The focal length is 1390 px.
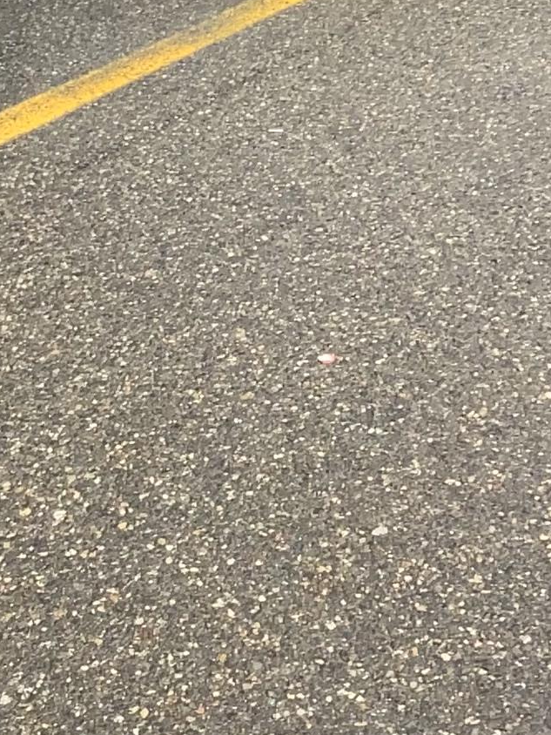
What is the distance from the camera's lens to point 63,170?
3362 mm

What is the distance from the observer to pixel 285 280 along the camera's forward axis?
9.61 feet

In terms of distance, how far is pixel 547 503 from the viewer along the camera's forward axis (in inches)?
91.4

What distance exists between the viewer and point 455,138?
3512 millimetres

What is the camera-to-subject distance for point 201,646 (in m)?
2.04

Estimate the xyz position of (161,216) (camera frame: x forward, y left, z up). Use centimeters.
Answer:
(317, 26, 35)

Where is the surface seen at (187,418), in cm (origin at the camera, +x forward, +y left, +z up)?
(252, 16, -9)

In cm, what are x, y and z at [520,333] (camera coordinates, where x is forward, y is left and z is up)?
(276, -49, 7)

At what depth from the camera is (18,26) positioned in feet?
13.7

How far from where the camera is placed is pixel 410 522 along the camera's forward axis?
7.48ft

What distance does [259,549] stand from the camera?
7.27ft

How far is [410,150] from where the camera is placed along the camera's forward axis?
3.45 meters
